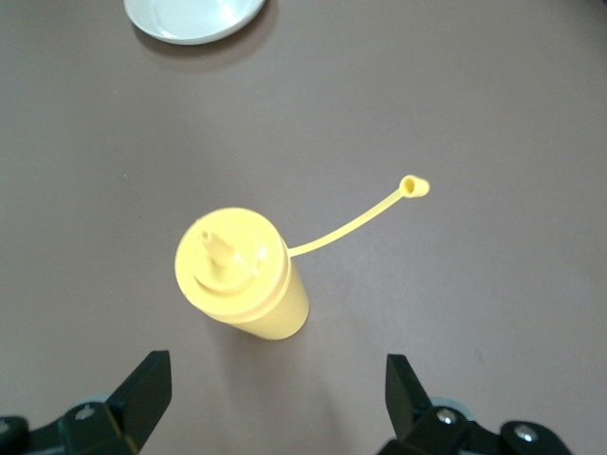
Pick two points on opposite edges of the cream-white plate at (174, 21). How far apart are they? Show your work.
True size ≈ 15.4 cm
Opposite edges: (133, 22), (248, 22)
Apparent size = 248 − 133 = 115 px
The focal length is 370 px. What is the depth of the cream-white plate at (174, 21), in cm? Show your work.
Distance = focal length × true size / apparent size = 370 × 15.4 / 115 = 49.5 cm
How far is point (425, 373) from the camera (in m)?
0.317
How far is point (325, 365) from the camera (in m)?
0.327
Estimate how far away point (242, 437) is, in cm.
31.3
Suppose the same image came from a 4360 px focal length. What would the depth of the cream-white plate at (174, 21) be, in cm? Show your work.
Distance = focal length × true size / apparent size = 4360 × 15.4 / 115 = 583.9 cm
